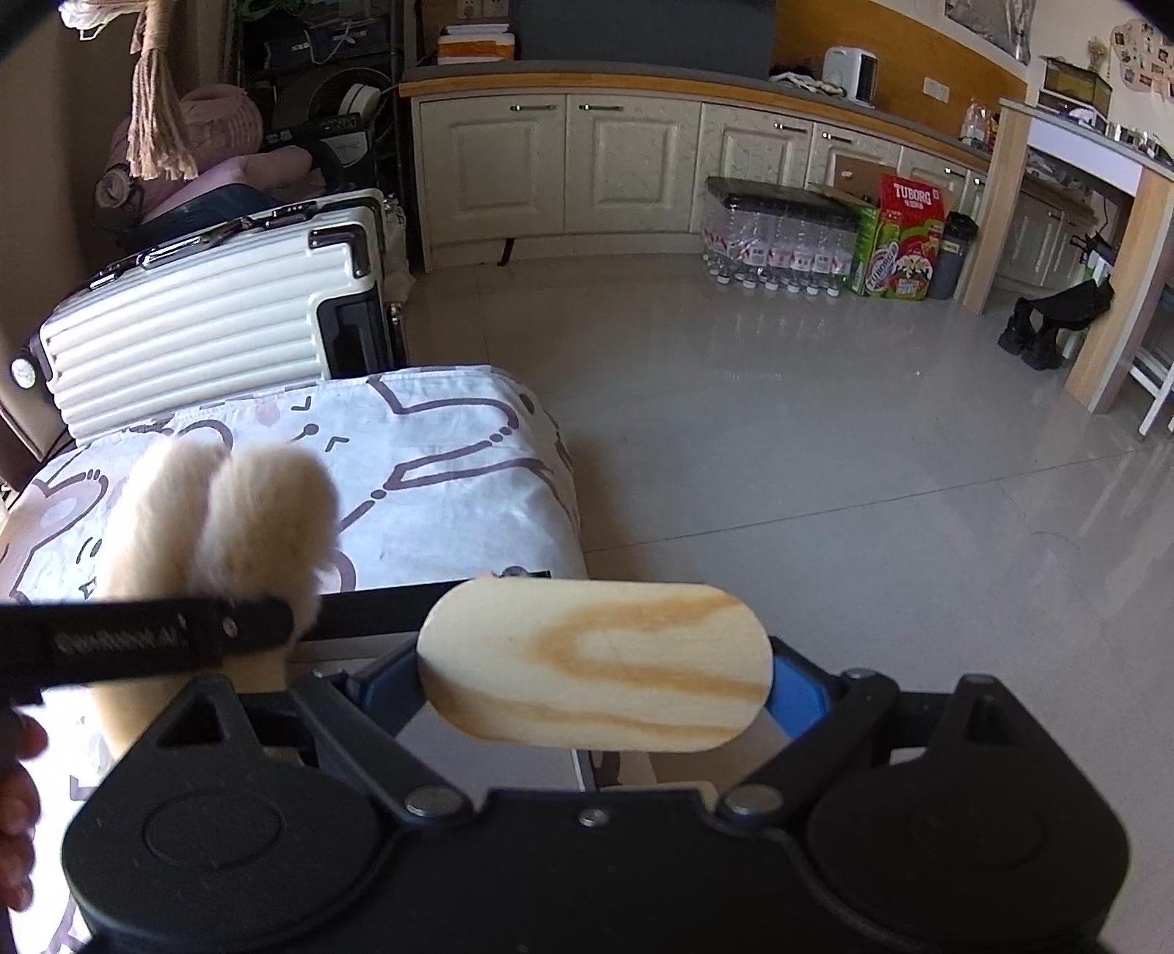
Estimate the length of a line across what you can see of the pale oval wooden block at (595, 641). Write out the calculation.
True size: about 3.8 cm
Opposite edges: (591, 748), (598, 581)
Size in pixels = sqrt((598 - 591)^2 + (748 - 581)^2) = 167 px
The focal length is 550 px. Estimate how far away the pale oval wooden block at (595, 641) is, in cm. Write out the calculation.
Depth = focal length * true size / size in pixels = 550 * 3.8 / 167 = 12.5 cm
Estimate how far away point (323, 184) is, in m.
0.869
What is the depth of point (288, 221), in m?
0.485
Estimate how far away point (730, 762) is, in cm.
45.7
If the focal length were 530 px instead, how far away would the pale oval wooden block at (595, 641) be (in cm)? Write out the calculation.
Depth = focal length * true size / size in pixels = 530 * 3.8 / 167 = 12.1 cm
